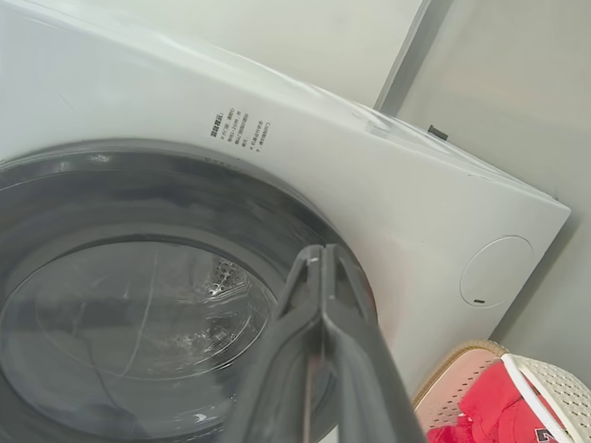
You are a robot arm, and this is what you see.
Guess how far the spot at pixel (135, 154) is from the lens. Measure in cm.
The camera is 35.1 cm from the spot at pixel (135, 154).
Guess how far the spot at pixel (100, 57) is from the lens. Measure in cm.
The camera is 34.2 cm from the spot at pixel (100, 57).
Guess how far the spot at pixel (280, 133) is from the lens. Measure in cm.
The camera is 38.9 cm from the spot at pixel (280, 133).
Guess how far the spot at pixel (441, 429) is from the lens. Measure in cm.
The camera is 49.0 cm from the spot at pixel (441, 429).
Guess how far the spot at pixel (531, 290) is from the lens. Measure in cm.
The camera is 54.1 cm from the spot at pixel (531, 290).
